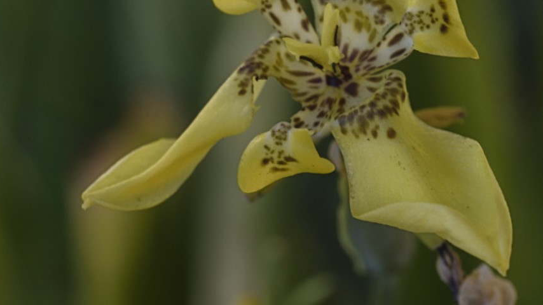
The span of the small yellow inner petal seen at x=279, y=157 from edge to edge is 0.7 cm.
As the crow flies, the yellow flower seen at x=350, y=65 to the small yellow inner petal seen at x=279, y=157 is 2.1 cm.
